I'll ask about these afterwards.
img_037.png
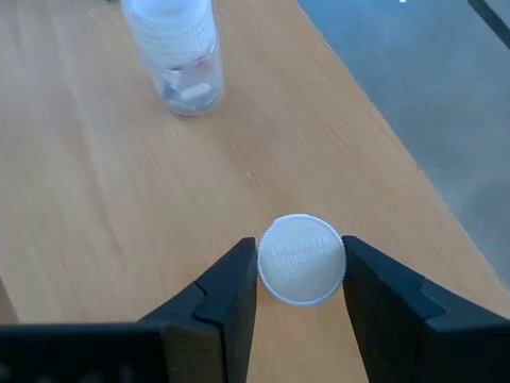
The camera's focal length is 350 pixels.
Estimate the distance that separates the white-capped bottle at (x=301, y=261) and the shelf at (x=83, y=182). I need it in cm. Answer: 11.8 cm
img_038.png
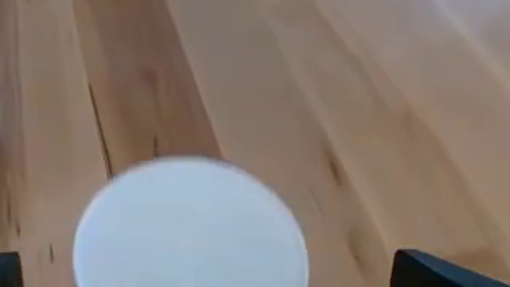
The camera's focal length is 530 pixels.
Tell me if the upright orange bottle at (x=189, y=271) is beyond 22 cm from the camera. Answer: No
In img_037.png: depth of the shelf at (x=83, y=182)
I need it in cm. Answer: 16.4 cm
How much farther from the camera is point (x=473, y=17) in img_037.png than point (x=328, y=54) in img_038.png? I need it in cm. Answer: 103.4 cm
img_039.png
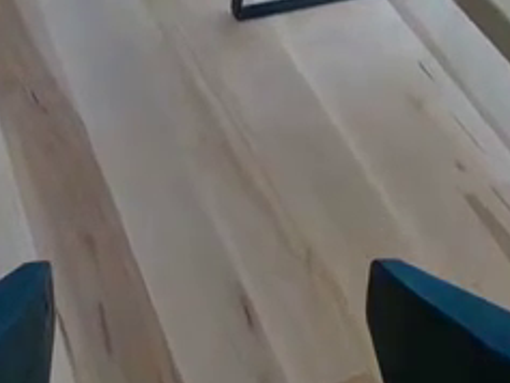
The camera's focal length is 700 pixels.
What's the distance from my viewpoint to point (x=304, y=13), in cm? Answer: 46.0 cm
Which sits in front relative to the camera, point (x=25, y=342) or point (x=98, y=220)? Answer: Point (x=25, y=342)
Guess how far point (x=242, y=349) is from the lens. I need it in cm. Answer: 31.9 cm
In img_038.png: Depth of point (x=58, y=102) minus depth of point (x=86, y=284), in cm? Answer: 11.3 cm
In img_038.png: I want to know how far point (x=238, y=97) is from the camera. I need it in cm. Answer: 22.4 cm
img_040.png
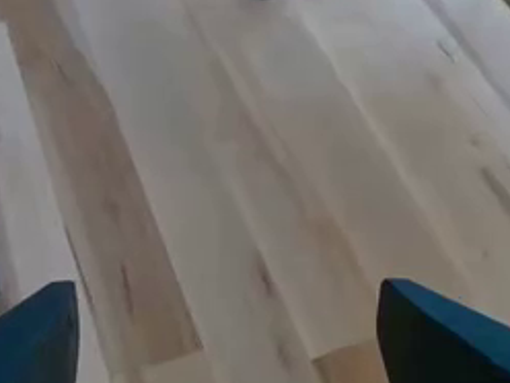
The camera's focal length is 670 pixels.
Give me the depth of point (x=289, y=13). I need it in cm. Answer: 43.3 cm
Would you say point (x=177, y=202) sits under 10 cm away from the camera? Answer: No
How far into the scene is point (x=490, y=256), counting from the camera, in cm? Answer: 35.2 cm
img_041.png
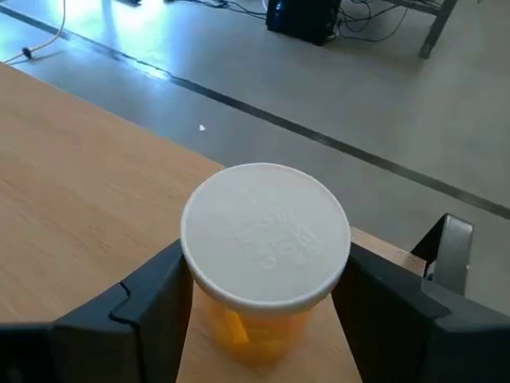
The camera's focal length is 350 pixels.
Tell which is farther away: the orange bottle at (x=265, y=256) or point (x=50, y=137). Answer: Point (x=50, y=137)
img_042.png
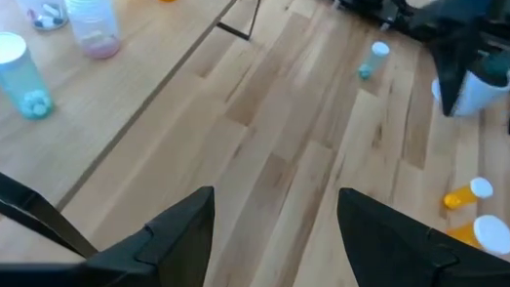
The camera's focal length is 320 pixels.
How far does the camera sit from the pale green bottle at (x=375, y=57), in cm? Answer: 51.6 cm
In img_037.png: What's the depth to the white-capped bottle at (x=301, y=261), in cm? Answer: 9.6 cm
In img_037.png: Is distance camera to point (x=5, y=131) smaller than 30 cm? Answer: Yes
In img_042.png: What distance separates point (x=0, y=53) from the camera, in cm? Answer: 18.6 cm
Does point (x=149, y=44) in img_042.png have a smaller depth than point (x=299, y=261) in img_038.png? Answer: No
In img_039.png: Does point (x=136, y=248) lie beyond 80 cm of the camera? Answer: No
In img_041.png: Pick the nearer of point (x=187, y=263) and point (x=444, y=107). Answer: Point (x=187, y=263)
